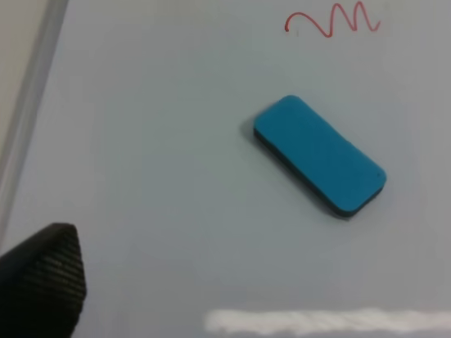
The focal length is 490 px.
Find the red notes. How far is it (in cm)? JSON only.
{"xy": [331, 20], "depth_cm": 47.5}
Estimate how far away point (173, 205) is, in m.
0.365
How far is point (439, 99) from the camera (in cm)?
43.2
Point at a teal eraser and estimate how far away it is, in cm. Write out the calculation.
Location: (320, 155)
Edge pixels: (269, 107), (369, 201)
Size in the image = √((369 - 269)² + (201 - 107)²) = 137 px
Actual size ≈ 11.0 cm
Depth = focal length × actual size / size in the image = 490 × 11.0 / 137 = 39.3 cm
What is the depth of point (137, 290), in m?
0.326
